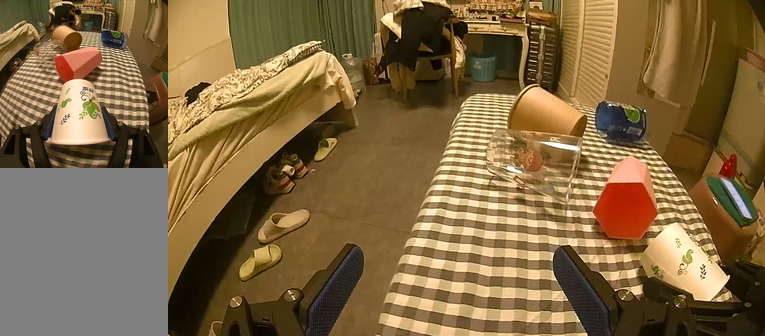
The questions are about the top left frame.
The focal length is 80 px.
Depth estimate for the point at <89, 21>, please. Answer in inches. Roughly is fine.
I'd estimate 72 in.
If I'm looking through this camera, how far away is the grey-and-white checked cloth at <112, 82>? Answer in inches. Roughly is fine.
Its depth is about 7 in.
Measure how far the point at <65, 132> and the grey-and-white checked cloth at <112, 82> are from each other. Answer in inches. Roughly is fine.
It's about 6 in.
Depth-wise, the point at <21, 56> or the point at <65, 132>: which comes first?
It's the point at <65, 132>.
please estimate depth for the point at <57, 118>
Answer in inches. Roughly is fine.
I'd say 3 in.
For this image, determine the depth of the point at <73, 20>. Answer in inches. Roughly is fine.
The camera is 53 in from the point at <73, 20>.
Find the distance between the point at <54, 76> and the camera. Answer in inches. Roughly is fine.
7 in.
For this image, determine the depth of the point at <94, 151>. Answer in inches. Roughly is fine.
Maybe 3 in.
